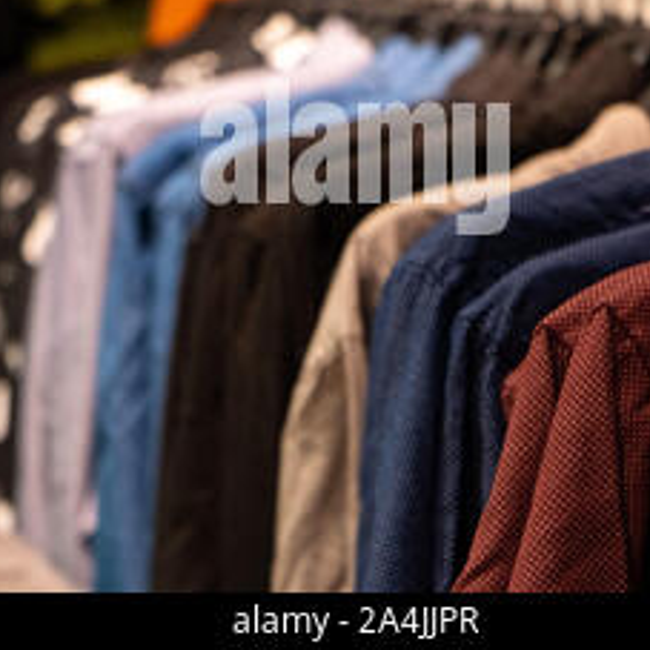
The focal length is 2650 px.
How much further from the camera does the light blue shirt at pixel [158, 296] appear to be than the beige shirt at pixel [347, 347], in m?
0.31 meters
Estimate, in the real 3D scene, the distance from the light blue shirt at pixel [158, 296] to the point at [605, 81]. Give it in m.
0.37 meters
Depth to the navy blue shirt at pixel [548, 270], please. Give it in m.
1.35 meters
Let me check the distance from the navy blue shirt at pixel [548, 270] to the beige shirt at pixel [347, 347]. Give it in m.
0.21 meters
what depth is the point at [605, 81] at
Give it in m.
1.65 meters
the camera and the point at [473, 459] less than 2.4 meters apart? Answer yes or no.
yes
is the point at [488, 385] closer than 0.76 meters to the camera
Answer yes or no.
no
